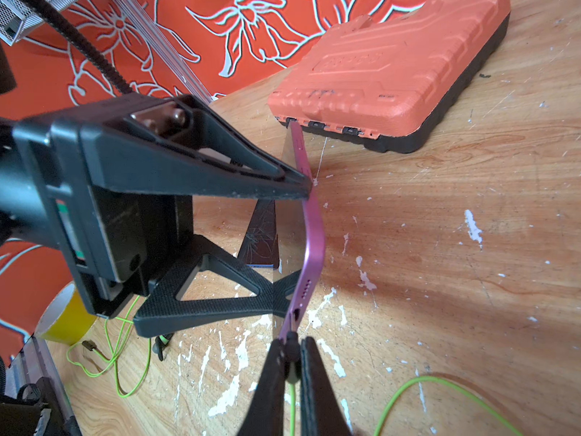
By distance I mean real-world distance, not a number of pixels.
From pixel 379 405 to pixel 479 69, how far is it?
1.032 ft

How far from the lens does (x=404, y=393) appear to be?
155 mm

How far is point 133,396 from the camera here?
0.926ft

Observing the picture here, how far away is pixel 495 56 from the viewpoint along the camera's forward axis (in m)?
0.262

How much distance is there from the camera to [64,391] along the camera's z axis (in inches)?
14.36

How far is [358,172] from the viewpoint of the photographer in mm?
281

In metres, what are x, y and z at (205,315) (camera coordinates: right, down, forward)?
(-0.049, 0.053, 0.144)

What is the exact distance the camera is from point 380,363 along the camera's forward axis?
171 millimetres

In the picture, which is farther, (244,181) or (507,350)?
(507,350)

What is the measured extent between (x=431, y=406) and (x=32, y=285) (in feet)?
2.505

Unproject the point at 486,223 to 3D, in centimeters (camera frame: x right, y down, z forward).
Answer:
(14.7, 0.4, 18.0)

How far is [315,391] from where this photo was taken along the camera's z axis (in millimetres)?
68

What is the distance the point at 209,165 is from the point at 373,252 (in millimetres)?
168

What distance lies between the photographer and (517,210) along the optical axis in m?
0.174

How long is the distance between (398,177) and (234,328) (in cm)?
22.3

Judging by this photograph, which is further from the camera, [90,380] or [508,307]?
[90,380]

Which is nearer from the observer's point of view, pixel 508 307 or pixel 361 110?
pixel 508 307
